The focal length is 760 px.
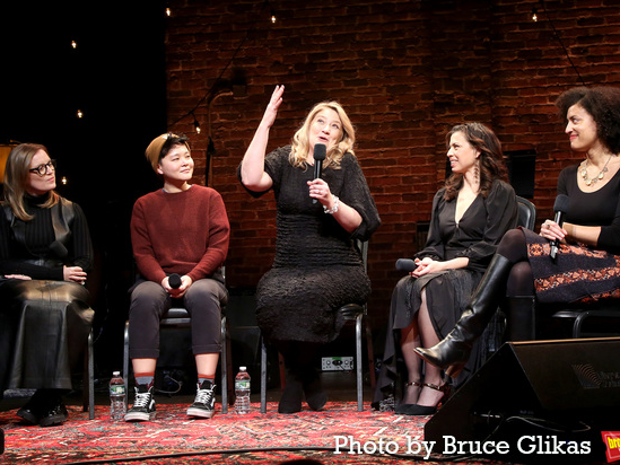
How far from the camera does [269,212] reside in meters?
5.99

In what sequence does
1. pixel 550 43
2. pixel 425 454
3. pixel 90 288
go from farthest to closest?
pixel 550 43, pixel 90 288, pixel 425 454

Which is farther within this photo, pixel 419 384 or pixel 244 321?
pixel 244 321

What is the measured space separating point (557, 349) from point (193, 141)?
14.7ft

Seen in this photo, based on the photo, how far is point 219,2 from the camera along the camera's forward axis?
610 cm

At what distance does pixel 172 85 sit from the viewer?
6114 millimetres

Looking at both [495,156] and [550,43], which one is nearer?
[495,156]

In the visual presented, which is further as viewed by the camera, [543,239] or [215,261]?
[215,261]

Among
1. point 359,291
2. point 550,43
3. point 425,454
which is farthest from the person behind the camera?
point 550,43

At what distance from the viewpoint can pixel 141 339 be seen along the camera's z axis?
3.25 m

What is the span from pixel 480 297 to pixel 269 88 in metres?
3.59

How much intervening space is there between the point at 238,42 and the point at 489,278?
3851 mm

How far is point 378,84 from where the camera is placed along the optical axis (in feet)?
19.1

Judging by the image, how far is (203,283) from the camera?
11.2ft

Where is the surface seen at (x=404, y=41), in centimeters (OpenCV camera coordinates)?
(72, -146, 579)

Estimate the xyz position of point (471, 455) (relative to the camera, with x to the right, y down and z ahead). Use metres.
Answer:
(0.44, 0.61, 2.07)

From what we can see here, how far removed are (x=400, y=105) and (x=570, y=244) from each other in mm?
2943

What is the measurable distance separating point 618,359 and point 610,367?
57 millimetres

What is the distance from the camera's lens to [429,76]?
226 inches

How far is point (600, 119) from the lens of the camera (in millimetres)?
3104

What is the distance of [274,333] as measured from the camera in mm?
3262

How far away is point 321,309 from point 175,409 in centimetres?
88

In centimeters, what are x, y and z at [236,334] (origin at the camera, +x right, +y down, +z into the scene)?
(-44, 61, 451)
